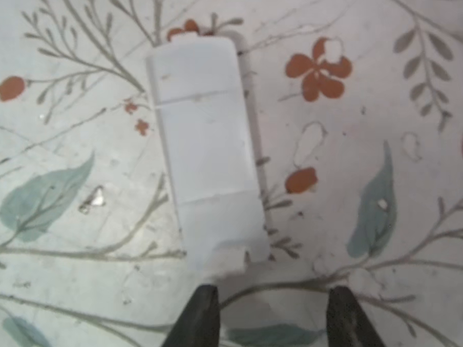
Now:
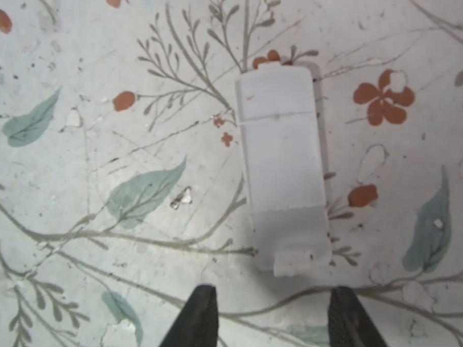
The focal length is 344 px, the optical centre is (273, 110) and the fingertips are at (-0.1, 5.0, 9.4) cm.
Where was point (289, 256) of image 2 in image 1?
[222, 255]
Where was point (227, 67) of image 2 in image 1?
[136, 42]
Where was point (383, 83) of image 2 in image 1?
[317, 53]
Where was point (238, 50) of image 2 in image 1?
[148, 21]
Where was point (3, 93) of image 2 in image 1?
out of view
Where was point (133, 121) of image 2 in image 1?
[25, 112]
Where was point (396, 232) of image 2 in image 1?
[338, 217]
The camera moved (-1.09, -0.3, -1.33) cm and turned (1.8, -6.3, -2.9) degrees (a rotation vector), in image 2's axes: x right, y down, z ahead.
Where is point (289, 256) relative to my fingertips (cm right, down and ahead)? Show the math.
In image 1: (222, 255)
Lens distortion: small
Without the rotation = (222, 255) rotated by (-1.8, 6.3, 2.9) degrees = (252, 264)
Parallax in x = 252 - 289 = -37 px
Pixels from centre = 252 - 273 = -21 px
Depth = (focal length * move right - pixels from centre * move ahead) / parallax = (344 * (-1.09) - (-21) * (-1.33)) / (-37) = (-374.96 - 27.93) / (-37) = -402.89 / (-37) = 10.9 cm
Right of the camera ≈ 0.5 cm
Down from the camera ≈ 4.4 cm
From the fingertips = (right, down, depth) - fingertips = (0.5, 4.4, 10.9) - (-0.1, 5.0, 9.4) = (0.6, -0.6, 1.5) cm
Between the fingers? no
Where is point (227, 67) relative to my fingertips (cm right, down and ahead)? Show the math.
In image 1: (136, 42)
Lens distortion: small
Without the rotation = (136, 42) rotated by (-1.8, 6.3, 2.9) degrees = (182, 50)
Parallax in x = 182 - 227 = -45 px
Pixels from centre = 182 - 273 = -91 px
Depth = (focal length * move right - pixels from centre * move ahead) / parallax = (344 * (-1.09) - (-91) * (-1.33)) / (-45) = (-374.96 - 121.03) / (-45) = -495.99 / (-45) = 11.0 cm
Right of the camera = (x - centre x) * depth / focal length = (227 - 273) * 11.0 / 344 = -1.5 cm
Down from the camera = (y - centre y) * depth / focal length = (67 - 110) * 11.0 / 344 = -1.4 cm
From the fingertips = (right, down, depth) - fingertips = (-1.5, -1.4, 11.0) - (-0.1, 5.0, 9.4) = (-1.4, -6.4, 1.6) cm
Between the fingers? no
